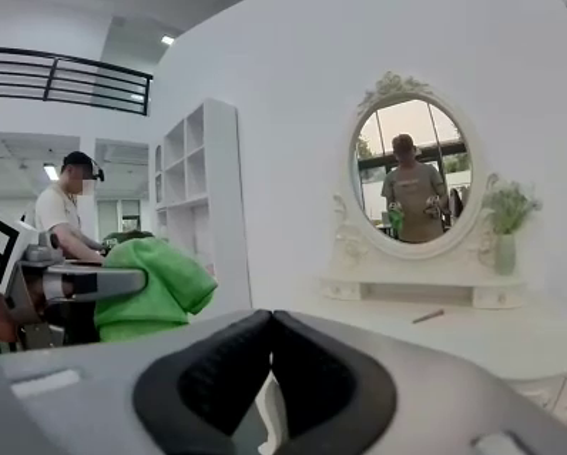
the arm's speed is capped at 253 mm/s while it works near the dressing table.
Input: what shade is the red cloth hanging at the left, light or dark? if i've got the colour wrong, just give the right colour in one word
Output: green
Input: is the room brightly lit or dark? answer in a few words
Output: brightly lit
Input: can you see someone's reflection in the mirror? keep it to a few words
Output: yes, a person shows in it
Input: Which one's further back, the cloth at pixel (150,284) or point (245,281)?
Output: point (245,281)
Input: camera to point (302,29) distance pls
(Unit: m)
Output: 0.95
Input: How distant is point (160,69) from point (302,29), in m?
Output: 2.72
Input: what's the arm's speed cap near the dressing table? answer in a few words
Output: 253 mm/s
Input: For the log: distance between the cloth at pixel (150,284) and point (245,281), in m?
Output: 1.23
